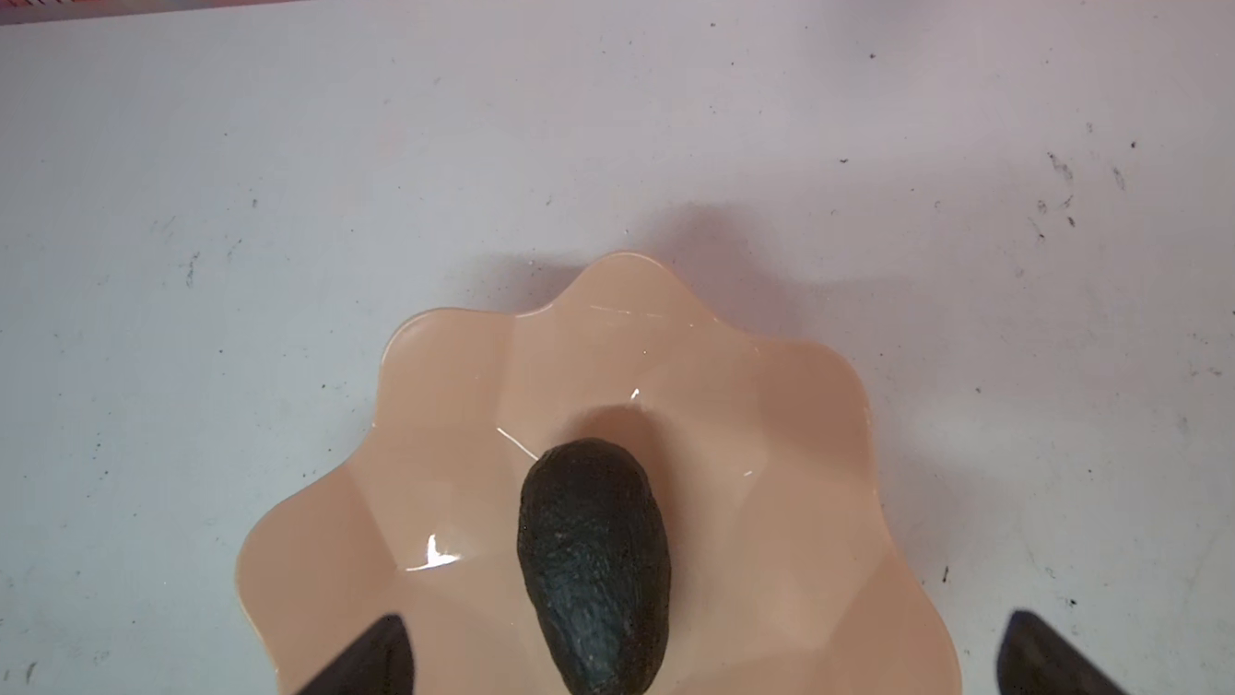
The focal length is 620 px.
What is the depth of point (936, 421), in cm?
28.2
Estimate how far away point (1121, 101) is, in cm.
33.1
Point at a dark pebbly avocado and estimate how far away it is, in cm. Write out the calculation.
Location: (593, 544)
Edge pixels: (528, 592), (669, 560)
Size in pixels = sqrt((669 - 528)**2 + (592 - 560)**2) = 145 px
True size ~ 5.3 cm
Distance from the camera = focal length * true size / size in pixels = 620 * 5.3 / 145 = 22.7 cm
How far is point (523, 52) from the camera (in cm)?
41.0
